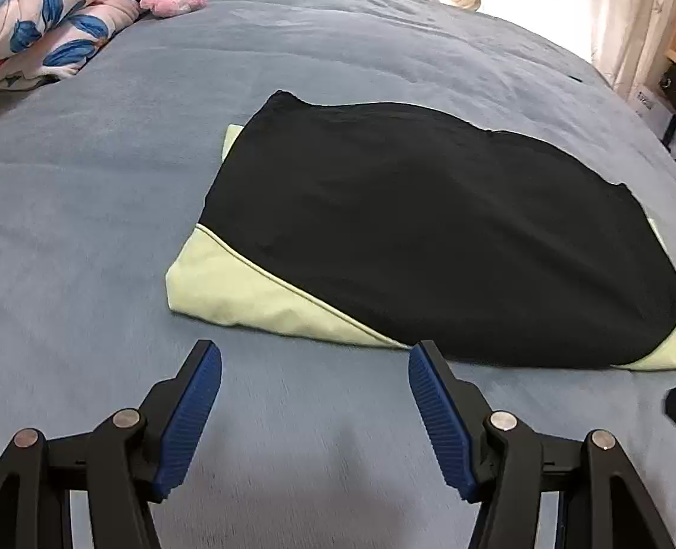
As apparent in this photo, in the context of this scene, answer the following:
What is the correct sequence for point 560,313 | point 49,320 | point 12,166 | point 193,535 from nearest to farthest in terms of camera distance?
point 193,535, point 49,320, point 560,313, point 12,166

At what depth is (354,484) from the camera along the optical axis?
0.608 ft

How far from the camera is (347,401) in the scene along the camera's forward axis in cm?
21.6

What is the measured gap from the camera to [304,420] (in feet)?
0.672

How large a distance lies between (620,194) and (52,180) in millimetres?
719

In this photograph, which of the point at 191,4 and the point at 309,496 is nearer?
the point at 309,496

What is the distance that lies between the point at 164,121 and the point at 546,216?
0.438 m

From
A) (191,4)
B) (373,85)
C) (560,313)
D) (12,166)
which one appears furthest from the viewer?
(191,4)

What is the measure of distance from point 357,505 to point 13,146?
56.0cm

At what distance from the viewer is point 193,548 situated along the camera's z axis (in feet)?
0.480

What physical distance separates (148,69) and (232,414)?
537 millimetres

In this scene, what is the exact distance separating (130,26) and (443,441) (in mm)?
902

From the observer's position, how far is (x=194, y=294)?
23.2cm

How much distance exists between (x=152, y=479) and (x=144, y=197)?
0.297 m

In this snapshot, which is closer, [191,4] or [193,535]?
[193,535]

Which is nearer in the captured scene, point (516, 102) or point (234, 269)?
point (234, 269)

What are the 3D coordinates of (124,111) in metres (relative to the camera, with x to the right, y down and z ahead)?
(-0.277, -0.212, 0.386)

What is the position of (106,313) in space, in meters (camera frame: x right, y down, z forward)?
(-0.164, 0.030, 0.224)

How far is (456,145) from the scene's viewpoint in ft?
1.150

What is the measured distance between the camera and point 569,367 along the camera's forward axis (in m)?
0.248

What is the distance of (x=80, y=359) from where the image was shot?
0.654 ft

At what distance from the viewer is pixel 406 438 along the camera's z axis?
0.677ft

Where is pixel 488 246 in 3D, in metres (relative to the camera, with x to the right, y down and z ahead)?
(0.122, -0.021, 0.277)
